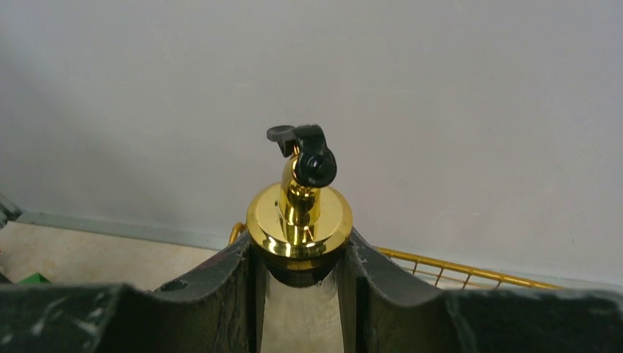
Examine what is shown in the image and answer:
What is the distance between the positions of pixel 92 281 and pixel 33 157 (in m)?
0.194

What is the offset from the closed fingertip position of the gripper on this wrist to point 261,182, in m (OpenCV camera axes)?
(-0.057, -0.016, 0.243)

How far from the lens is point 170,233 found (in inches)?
19.05

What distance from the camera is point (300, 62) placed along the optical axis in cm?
27.8

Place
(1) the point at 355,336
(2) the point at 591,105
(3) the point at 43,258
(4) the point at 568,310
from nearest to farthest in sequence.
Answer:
(4) the point at 568,310
(1) the point at 355,336
(2) the point at 591,105
(3) the point at 43,258

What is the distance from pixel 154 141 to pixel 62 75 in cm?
11.1

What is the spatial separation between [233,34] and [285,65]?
5.1 cm

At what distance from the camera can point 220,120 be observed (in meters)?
0.338

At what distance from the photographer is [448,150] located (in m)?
0.313

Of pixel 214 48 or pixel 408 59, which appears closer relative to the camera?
pixel 408 59

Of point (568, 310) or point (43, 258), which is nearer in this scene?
point (568, 310)

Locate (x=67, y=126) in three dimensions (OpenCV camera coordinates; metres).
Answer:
(-0.300, -0.064, 0.385)

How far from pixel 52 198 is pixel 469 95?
1.984ft

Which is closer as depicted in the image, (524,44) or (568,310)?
(568,310)

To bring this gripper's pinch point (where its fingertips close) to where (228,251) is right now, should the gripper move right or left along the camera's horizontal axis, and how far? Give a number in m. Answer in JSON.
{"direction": "left", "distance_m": 0.022}

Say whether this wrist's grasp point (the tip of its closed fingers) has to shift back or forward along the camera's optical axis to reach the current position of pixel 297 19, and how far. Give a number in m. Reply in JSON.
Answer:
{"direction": "forward", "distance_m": 0.105}

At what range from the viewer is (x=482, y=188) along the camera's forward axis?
0.337m

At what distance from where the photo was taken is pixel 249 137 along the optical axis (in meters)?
0.347

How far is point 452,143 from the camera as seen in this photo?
0.307 metres

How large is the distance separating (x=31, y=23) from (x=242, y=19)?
211 mm

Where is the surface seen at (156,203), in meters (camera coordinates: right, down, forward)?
(-0.226, 0.036, 0.459)

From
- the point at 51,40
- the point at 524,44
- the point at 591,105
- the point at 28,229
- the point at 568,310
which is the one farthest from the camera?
the point at 28,229

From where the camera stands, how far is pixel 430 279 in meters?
0.402

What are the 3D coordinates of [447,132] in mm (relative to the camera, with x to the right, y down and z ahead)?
(128, -44, 300)

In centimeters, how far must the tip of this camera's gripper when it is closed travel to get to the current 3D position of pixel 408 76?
18.3

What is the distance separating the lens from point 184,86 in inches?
12.42

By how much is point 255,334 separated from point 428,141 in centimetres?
25.9
